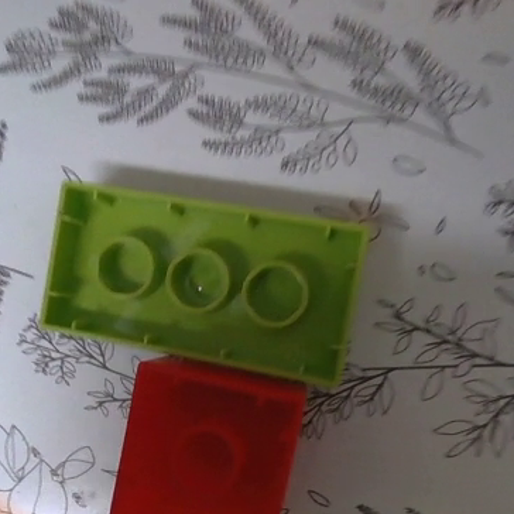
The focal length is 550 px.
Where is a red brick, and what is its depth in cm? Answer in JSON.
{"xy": [209, 459], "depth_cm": 10.4}
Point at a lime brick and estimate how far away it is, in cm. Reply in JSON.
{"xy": [202, 297], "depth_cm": 11.8}
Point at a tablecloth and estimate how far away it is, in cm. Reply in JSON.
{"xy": [477, 141], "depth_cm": 11.3}
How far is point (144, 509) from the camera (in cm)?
10.7
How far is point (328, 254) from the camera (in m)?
0.11
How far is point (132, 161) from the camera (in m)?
0.13
